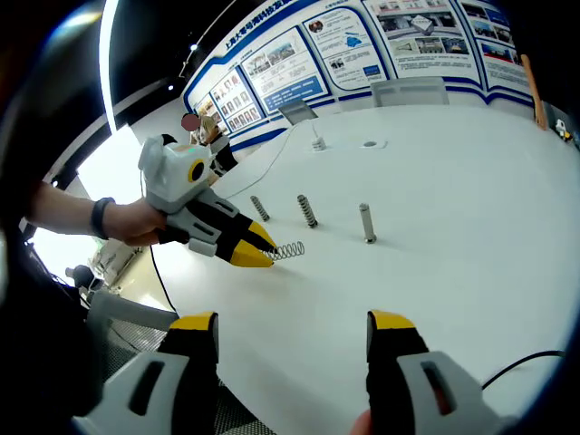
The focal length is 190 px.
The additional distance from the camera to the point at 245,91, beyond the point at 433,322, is 239 cm.
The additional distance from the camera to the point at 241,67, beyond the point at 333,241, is 188 cm.
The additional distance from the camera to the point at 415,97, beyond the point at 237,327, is 45 cm.
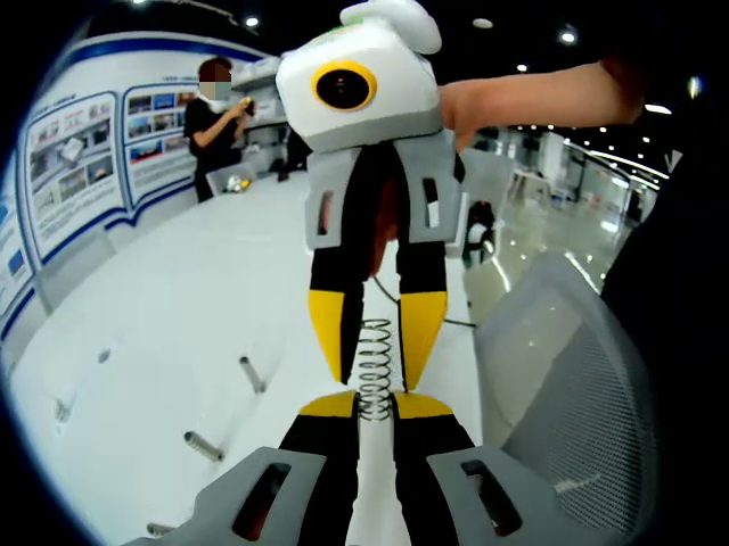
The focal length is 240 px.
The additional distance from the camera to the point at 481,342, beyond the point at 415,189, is 21 cm.
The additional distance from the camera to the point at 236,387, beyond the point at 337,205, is 12 cm.
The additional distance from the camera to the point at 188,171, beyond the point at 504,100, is 164 cm.
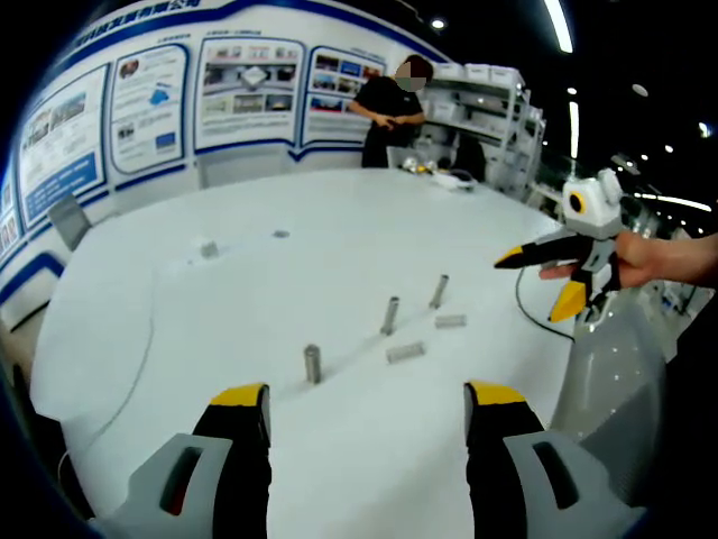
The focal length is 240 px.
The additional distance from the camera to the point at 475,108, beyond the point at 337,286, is 248 cm.
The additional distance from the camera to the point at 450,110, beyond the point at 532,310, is 169 cm.
